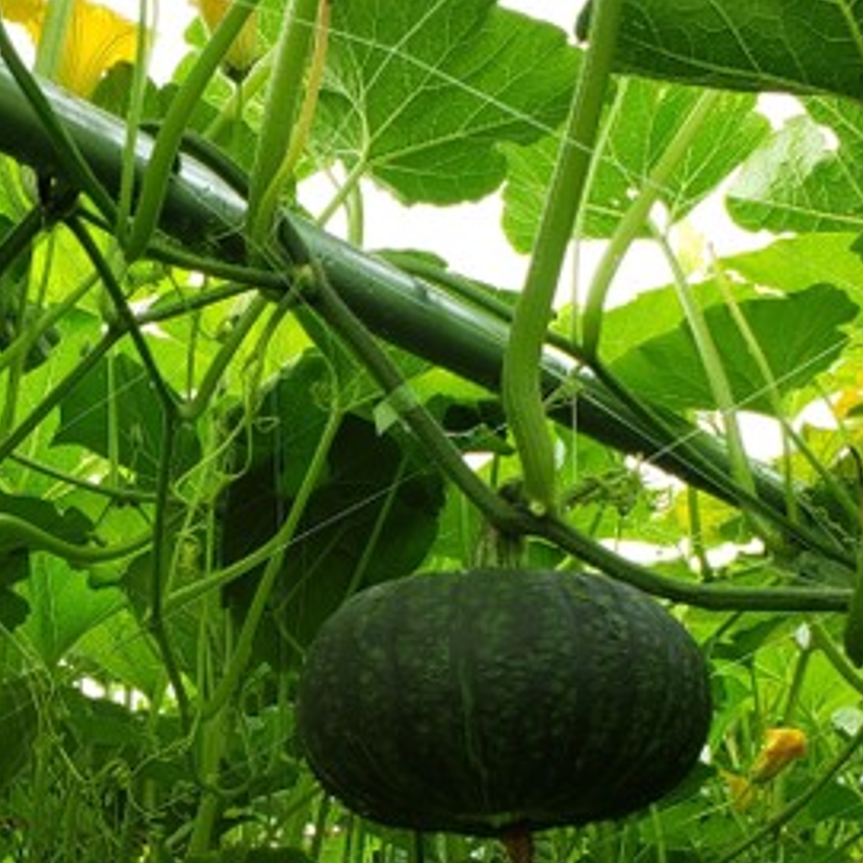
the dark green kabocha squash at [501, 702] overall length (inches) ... 7
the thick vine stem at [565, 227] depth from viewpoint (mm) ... 1125
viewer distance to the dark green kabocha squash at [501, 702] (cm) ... 118
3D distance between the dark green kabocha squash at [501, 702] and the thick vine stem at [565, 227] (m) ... 0.20
